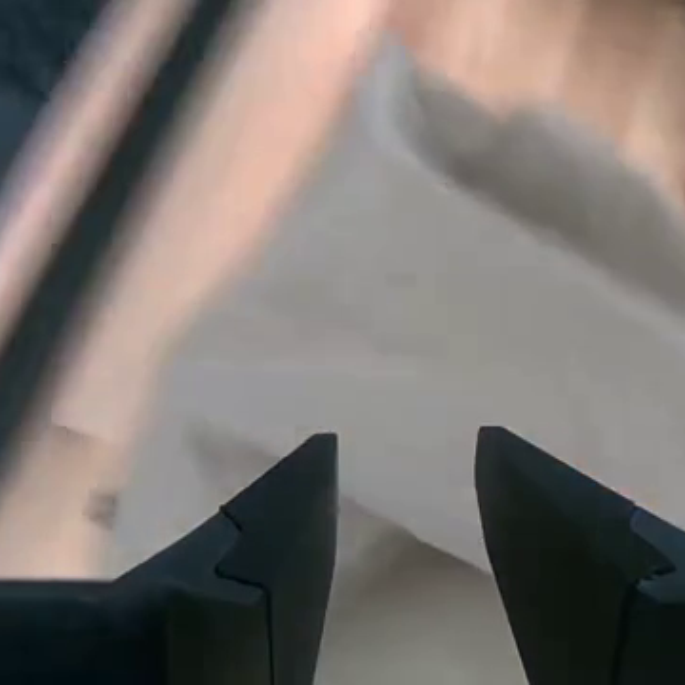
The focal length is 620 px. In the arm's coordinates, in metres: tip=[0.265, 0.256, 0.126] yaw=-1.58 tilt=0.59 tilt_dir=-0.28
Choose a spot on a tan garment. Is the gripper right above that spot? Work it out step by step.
Tan garment: at (480, 288)
Where the gripper would land: (326, 475)
Offset right in the image ~ 0.049 m
Offset up in the image ~ 0.065 m
Image right, in the arm's axes = (cos(yaw), sin(yaw)) = (cos(-1.58), sin(-1.58)) = (-0.009, -1.000)
Image up, in the arm's axes = (-sin(yaw), cos(yaw)) = (1.000, -0.009)
Move = offset right * image right + offset up * image up = 0.049 * (-0.009, -1.000) + 0.065 * (1.000, -0.009) = (0.065, -0.050) m
Target = tip + move = (0.265, 0.256) + (0.065, -0.050) = (0.330, 0.206) m
Distance to move = sqrt(0.065**2 + (-0.050)**2) = 0.082 m
Lined up (within 0.02 m)? 0.082 >= 0.02, so no
